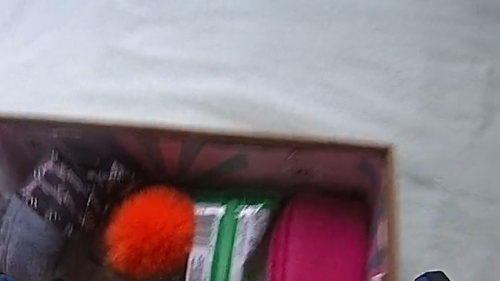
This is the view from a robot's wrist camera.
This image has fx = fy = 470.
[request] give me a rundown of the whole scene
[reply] An open box with a patterned inside sits on a pale, whitish surface. Inside are a fuzzy orange ball, a green and clear packet, a bright pink item and some dark patterned and greyish stuff on the left. The image is blurry, and small dark bits, probably gripper tips, show at the bottom edge.
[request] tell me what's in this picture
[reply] A blurry view of an open box on a pale surface, holding assorted items.
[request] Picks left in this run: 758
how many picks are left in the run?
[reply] 758 picks
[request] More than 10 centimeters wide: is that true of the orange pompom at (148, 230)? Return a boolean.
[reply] False
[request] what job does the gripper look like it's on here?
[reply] It looks like it's picking items from or packing them into an open box.
